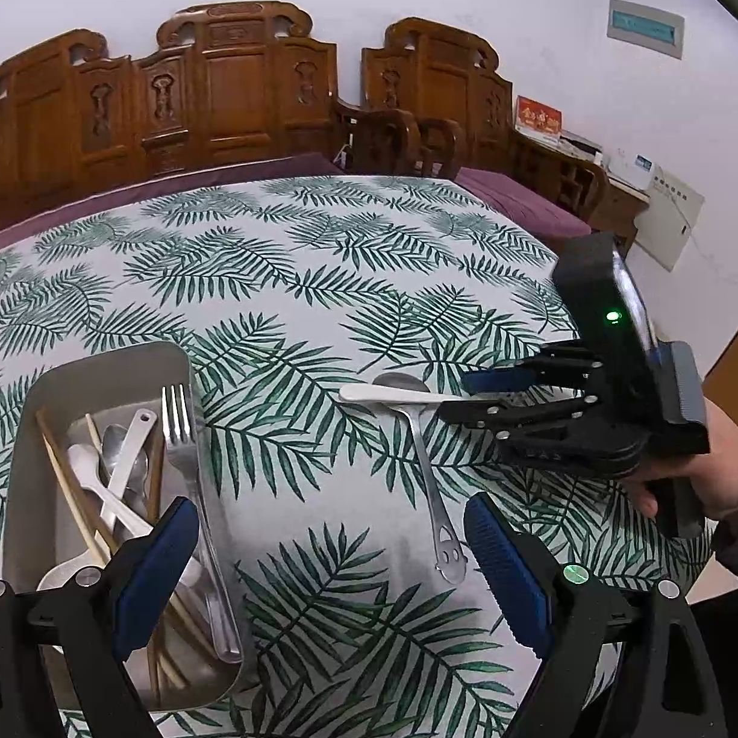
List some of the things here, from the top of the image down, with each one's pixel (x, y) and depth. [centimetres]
1. red box: [531, 115], 114.0 cm
2. white plastic spoon: [362, 393], 26.8 cm
3. metal spoon: [113, 437], 21.2 cm
4. metal fork: [181, 446], 22.7 cm
5. white plastic spoon: [83, 459], 18.8 cm
6. wooden chopstick: [78, 502], 17.3 cm
7. gray plastic tray: [41, 533], 16.3 cm
8. metal spoon: [451, 561], 19.7 cm
9. white plastic spoon: [191, 576], 17.7 cm
10. wooden chopstick: [176, 608], 16.3 cm
11. wooden chopstick: [156, 641], 14.8 cm

